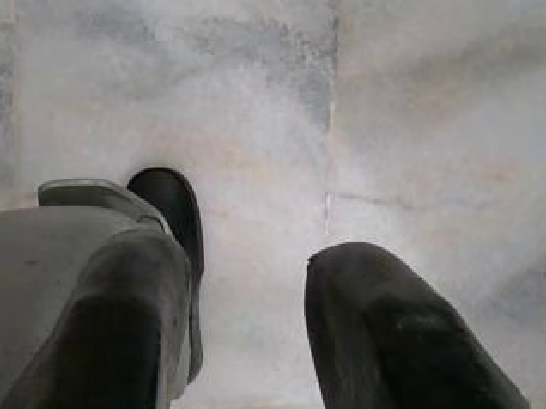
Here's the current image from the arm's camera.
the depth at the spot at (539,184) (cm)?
65.6 cm.
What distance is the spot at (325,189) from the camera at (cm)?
63.4 cm.
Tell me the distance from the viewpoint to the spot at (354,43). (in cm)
63.2 cm.
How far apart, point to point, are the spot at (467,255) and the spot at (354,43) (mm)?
216 mm.
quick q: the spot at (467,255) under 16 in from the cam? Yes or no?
No.
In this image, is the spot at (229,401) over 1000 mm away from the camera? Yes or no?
No.
